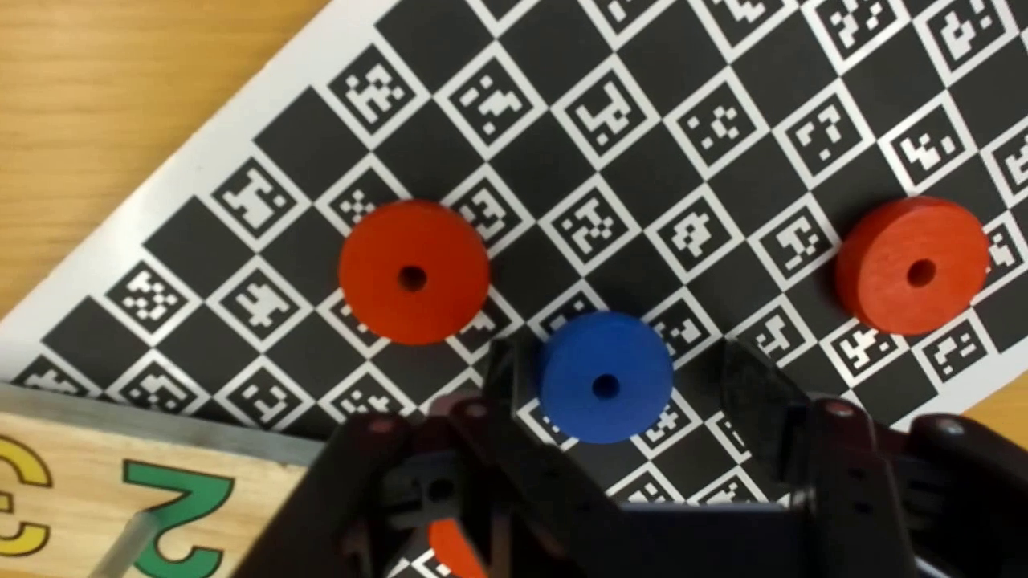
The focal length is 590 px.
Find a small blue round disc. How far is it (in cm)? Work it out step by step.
Position in the image: (605, 382)
Opposite edges: (540, 377), (672, 377)
Apparent span = 672 - 540 = 132 px
Physical span ≈ 3.6 cm
Distance = focal length · physical span / apparent span = 590 · 3.6 / 132 = 16.1 cm
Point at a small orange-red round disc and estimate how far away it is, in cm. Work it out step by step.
Position in the image: (412, 259)
Opposite edges: (339, 272), (488, 272)
Apparent span = 488 - 339 = 149 px
Physical span ≈ 3.6 cm
Distance = focal length · physical span / apparent span = 590 · 3.6 / 149 = 14.3 cm
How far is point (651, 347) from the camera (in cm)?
15.6
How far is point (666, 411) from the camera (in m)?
0.173
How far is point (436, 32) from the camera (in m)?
0.136
